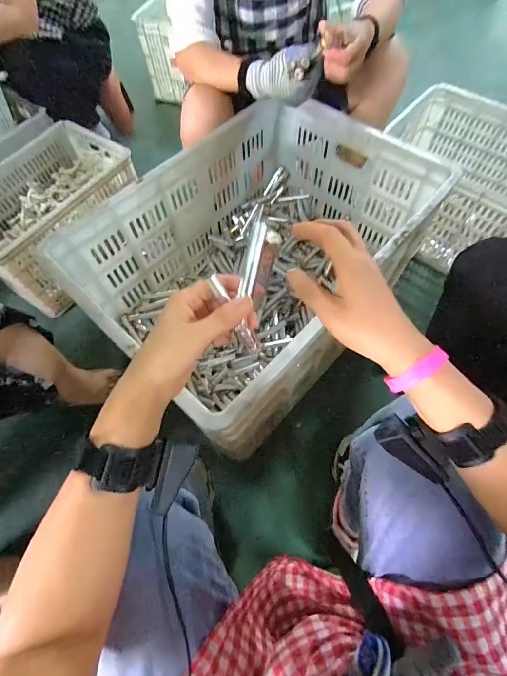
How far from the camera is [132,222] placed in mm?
683

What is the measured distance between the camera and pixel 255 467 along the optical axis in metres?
0.78

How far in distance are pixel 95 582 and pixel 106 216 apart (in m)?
0.58

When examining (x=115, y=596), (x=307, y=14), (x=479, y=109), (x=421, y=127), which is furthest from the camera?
(x=421, y=127)

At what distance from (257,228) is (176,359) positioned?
0.13 meters

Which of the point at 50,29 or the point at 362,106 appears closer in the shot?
the point at 362,106

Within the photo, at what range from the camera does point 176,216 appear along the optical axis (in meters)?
0.77

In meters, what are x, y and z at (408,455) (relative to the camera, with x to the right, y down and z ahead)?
(0.139, 0.105, 0.301)

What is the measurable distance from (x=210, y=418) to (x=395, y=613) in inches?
11.47

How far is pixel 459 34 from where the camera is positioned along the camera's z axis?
1454 mm

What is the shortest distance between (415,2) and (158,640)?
91.47 inches

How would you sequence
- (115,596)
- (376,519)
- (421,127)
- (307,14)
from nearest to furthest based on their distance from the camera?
(115,596) → (376,519) → (307,14) → (421,127)

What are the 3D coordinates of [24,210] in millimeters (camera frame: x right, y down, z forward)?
(-649, -361, 949)

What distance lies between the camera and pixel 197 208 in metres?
0.80

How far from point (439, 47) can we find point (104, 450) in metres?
2.00

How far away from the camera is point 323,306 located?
0.27 metres

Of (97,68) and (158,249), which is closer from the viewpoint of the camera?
(158,249)

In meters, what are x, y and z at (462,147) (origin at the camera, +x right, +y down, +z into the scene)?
(0.634, -0.577, 1.017)

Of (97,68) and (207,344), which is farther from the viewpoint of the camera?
(97,68)

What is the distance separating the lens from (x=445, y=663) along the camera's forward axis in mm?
324

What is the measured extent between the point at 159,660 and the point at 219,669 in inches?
2.58

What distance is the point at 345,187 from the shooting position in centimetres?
83.0

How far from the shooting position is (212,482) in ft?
2.50
